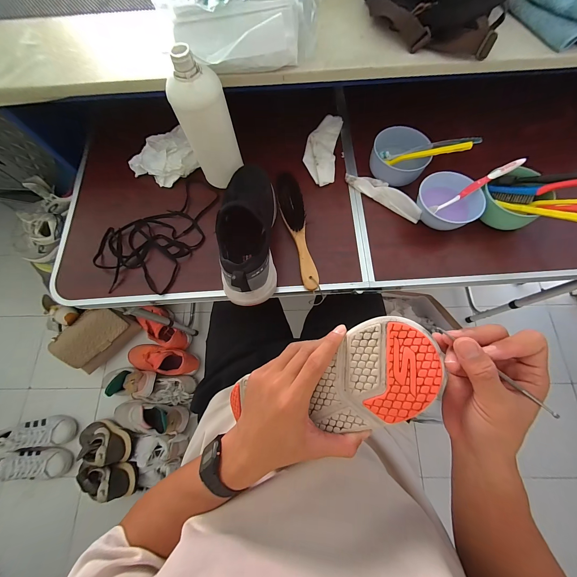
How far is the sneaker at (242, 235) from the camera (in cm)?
43.9
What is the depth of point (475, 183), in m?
0.456
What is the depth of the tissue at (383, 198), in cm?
50.1
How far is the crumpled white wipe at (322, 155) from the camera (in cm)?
55.7
